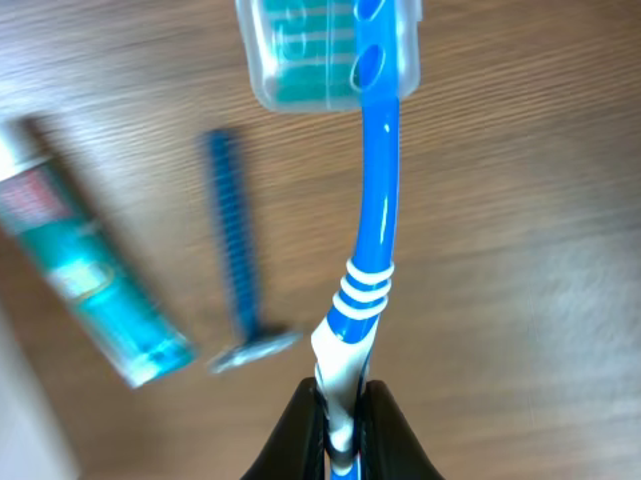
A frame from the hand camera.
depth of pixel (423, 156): 0.192 meters.
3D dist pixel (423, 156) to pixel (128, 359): 0.184 meters.
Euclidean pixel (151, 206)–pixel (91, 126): 0.043 meters.
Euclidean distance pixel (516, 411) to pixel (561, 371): 0.036 meters.
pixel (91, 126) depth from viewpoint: 0.201 meters.
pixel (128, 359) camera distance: 0.236 meters.
